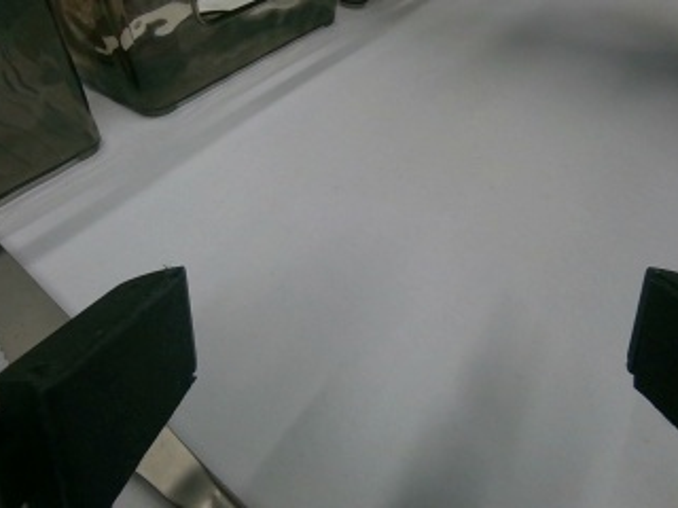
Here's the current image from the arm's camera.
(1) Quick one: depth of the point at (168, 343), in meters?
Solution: 0.079m
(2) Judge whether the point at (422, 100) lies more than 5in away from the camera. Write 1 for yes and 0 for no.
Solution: 1
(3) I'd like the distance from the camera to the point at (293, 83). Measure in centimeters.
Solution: 24.7cm
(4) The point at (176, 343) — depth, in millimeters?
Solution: 82mm
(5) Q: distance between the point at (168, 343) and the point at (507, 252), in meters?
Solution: 0.141m
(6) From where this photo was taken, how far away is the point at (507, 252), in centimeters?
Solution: 18.1cm
